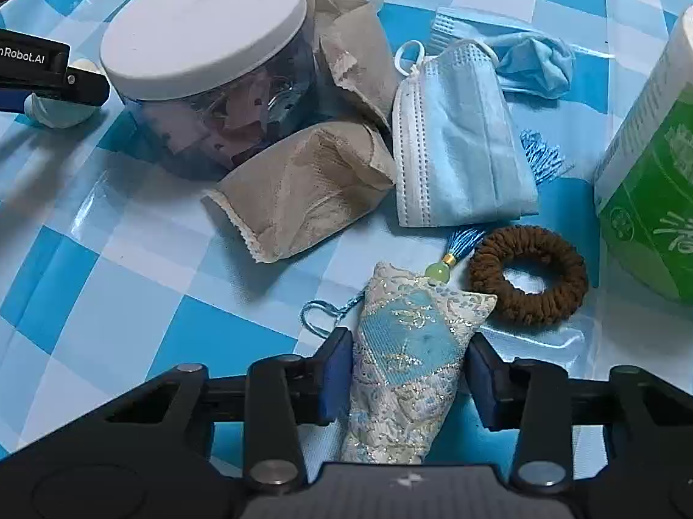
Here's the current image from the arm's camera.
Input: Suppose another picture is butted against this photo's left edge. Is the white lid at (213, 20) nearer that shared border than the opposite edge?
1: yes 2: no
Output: 1
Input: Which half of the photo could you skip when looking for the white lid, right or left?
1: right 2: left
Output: 1
